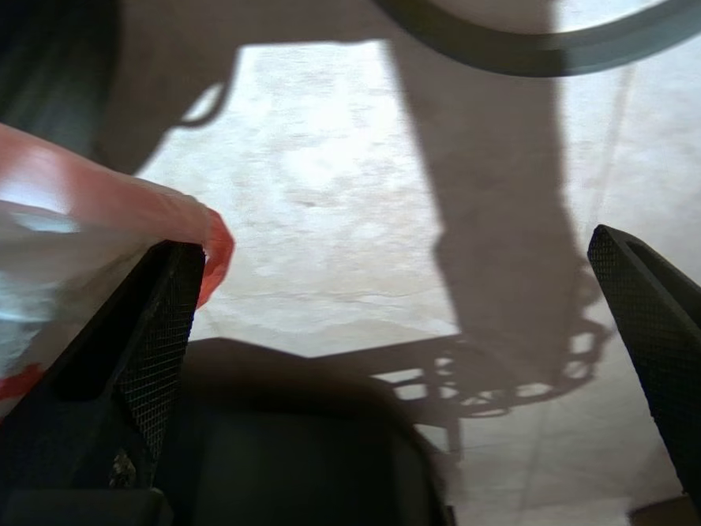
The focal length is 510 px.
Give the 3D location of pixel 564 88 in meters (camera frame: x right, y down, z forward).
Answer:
(0.119, -0.098, 0.282)

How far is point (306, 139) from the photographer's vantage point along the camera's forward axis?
0.979 ft

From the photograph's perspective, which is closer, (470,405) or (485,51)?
(485,51)

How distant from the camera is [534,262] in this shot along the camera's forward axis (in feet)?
1.28

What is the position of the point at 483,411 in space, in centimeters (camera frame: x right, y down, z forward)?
(14.6, 16.3, 56.3)

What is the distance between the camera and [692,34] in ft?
0.81

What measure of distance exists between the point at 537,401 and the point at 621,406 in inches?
4.25

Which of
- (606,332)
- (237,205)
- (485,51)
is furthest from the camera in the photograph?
(606,332)

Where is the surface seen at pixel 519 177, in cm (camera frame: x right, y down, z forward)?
(10.9, -5.6, 32.8)

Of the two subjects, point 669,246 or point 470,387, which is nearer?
point 669,246

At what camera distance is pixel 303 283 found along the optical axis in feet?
1.28

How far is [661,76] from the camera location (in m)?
0.28

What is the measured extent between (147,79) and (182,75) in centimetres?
1.9

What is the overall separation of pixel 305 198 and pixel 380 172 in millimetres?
52

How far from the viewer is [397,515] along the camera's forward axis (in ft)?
1.37

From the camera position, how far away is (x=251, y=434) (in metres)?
0.43

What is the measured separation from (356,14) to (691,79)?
0.635 ft

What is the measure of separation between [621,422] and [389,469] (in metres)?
0.33

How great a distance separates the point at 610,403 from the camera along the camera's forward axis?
570mm

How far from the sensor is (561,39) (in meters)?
0.26

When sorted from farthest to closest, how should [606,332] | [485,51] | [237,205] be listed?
[606,332]
[237,205]
[485,51]

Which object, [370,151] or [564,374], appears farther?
[564,374]

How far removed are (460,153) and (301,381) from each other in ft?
0.93
